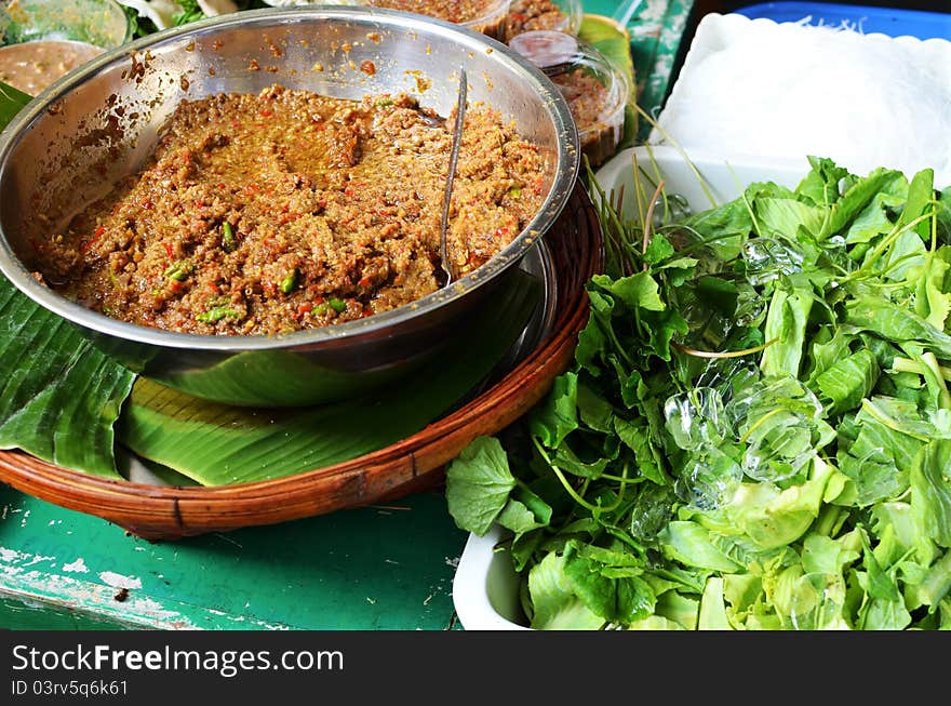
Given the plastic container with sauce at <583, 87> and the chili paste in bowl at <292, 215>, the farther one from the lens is the plastic container with sauce.
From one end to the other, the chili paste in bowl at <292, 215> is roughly 12 in.
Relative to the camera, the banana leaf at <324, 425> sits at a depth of 29 in.
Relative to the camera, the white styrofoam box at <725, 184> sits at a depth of 35 in.
